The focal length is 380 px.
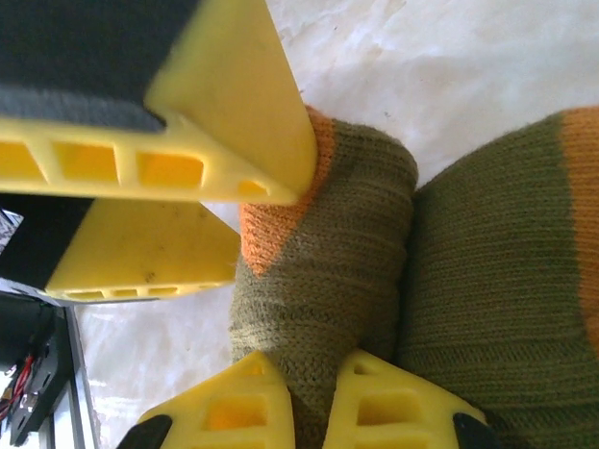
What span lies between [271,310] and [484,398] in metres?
0.045

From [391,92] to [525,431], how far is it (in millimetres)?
125

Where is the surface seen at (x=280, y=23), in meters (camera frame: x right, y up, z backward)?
(-0.014, 0.143, -0.271)

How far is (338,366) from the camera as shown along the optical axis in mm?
75

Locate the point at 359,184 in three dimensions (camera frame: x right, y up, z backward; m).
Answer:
(0.013, 0.009, -0.081)

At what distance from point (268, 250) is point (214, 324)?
0.101m

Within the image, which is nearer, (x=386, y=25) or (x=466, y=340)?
(x=466, y=340)

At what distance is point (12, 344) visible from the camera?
30.4 cm

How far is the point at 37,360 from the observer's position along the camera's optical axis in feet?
1.007

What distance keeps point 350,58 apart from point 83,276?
15.2 centimetres

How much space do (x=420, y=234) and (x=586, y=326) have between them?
0.124 ft

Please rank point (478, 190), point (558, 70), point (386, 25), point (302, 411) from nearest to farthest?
1. point (302, 411)
2. point (478, 190)
3. point (558, 70)
4. point (386, 25)

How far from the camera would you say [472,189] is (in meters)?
0.089

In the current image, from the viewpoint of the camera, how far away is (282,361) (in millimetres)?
75

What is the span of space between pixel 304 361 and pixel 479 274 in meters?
0.042

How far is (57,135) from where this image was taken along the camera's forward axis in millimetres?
45

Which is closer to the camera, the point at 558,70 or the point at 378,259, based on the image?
the point at 378,259

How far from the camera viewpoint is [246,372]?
7.7 cm

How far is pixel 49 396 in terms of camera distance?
265mm

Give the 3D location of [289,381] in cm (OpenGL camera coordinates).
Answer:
(-0.2, -3.1, -7.4)

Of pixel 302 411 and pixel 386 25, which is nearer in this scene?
pixel 302 411

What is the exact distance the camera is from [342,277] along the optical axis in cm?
7.8

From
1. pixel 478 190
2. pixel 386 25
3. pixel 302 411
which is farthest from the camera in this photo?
pixel 386 25
